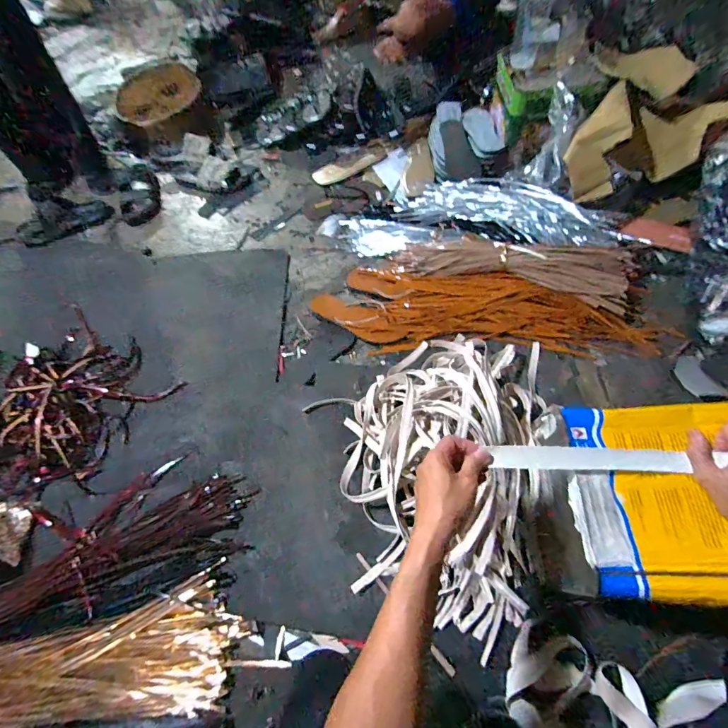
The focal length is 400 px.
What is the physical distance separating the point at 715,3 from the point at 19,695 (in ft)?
6.62

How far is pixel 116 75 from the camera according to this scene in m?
1.62

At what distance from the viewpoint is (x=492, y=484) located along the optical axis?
2.092ft

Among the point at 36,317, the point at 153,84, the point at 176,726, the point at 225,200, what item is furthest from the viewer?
the point at 153,84

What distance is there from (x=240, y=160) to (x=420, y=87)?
63.5cm

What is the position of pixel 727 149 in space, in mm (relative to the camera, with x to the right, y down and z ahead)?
(789, -465, 858)

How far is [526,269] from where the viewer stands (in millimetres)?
899

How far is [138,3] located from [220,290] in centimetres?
200.3

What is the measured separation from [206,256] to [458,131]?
82.4cm

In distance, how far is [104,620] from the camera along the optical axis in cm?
69.1

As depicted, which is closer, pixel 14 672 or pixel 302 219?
pixel 14 672

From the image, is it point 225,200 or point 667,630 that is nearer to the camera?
point 667,630

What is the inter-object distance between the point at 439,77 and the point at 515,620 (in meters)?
1.47

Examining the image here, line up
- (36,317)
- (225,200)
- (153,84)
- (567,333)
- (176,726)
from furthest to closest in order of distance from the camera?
(153,84)
(225,200)
(36,317)
(567,333)
(176,726)

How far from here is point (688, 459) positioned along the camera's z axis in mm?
497

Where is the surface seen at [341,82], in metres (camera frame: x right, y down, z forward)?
(-0.076, -0.934, 1.311)

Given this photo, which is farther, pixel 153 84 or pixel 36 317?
pixel 153 84

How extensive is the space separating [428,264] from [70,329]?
937 mm

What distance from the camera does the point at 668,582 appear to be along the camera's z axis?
17.43 inches

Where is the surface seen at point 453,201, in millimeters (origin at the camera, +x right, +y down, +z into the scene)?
(241, -440, 1067)

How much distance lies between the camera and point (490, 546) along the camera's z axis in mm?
625

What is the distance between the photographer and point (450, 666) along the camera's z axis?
61.1 cm

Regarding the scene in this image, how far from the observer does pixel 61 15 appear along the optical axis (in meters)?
1.88
